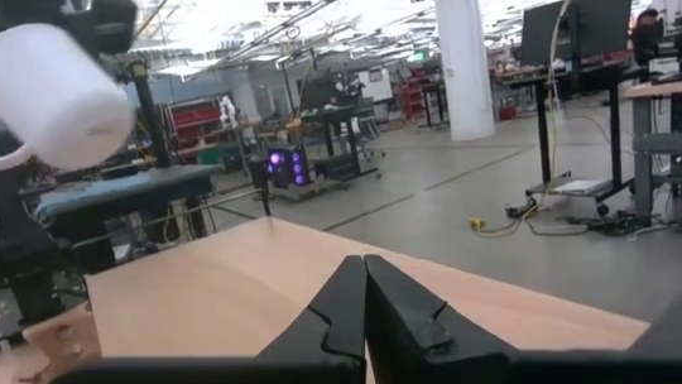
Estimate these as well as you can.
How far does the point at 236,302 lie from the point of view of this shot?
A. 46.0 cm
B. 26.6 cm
B
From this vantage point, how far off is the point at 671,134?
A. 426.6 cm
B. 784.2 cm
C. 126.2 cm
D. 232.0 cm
D
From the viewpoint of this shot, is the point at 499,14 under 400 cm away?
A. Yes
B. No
B
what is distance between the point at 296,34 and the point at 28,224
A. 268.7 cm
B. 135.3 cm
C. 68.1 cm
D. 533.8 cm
D
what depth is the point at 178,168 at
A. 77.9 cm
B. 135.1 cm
B
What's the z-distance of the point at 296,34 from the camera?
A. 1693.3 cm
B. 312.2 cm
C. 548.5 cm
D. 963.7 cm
C
